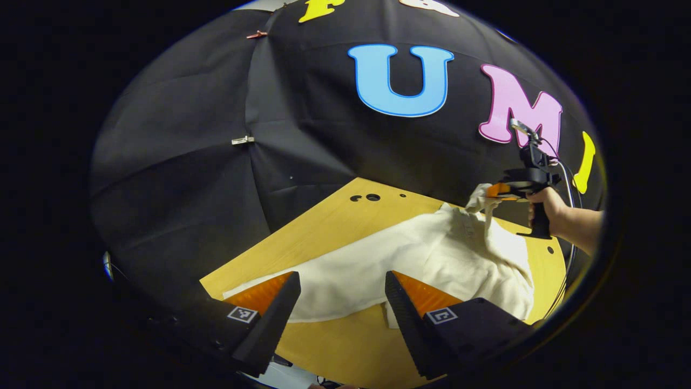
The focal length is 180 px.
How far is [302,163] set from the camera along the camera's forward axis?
76.7cm

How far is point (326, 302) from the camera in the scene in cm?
27.1

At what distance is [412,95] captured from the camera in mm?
413

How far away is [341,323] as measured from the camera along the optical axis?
0.767 ft

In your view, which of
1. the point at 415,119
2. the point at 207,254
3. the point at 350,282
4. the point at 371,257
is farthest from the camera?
the point at 207,254

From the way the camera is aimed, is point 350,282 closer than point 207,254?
Yes

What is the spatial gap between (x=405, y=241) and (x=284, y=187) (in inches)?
24.28

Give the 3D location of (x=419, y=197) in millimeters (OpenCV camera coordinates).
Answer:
(292, -7, 641)

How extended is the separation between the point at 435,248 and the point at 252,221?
759 mm

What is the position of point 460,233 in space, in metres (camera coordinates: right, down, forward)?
(0.358, 0.120, 0.443)

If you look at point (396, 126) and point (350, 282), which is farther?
point (396, 126)

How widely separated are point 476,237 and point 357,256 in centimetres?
38.0

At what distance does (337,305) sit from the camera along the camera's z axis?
0.873 feet

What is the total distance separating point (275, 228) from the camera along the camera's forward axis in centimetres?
81.7

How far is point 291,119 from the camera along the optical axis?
681 mm

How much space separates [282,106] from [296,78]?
0.539 ft

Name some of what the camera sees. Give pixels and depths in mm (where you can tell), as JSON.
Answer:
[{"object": "desk", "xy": [345, 346]}, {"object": "garment", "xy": [432, 259], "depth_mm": 363}]

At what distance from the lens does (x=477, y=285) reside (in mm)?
263
